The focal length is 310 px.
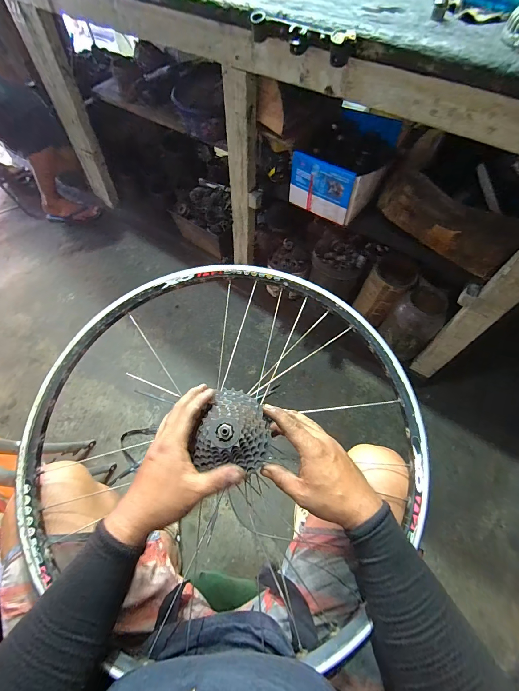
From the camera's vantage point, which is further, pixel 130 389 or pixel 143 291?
pixel 130 389

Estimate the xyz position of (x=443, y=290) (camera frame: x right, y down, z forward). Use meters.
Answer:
(0.518, -0.155, 0.869)

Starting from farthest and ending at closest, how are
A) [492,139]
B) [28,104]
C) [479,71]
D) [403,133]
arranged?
[28,104] → [403,133] → [492,139] → [479,71]

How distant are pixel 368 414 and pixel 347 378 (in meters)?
0.143

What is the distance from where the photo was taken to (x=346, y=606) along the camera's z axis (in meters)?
0.387

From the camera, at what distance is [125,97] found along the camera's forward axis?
108.5 cm

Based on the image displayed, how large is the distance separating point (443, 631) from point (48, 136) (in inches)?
70.86

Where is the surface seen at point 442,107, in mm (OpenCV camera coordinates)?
(309, -401, 520)

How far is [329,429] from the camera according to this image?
3.345ft

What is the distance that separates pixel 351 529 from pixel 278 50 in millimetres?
813

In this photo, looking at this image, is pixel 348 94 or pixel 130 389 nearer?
pixel 348 94

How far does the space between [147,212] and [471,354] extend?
1.481m

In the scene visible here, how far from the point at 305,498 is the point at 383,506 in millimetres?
95

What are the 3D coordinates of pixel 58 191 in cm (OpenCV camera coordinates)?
(-91.2, -70.2, 140.5)

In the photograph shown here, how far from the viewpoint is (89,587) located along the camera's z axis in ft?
1.115

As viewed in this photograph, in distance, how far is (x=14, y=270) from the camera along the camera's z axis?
1.333 meters

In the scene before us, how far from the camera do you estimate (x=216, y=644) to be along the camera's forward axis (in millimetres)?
408

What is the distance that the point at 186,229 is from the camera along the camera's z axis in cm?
125.1

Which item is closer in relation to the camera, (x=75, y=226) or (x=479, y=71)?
(x=479, y=71)

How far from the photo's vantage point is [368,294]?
0.999 metres

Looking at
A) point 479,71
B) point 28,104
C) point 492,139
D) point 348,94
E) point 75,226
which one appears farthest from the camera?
point 75,226

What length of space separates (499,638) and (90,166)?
1991 mm

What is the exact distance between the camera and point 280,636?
0.399m
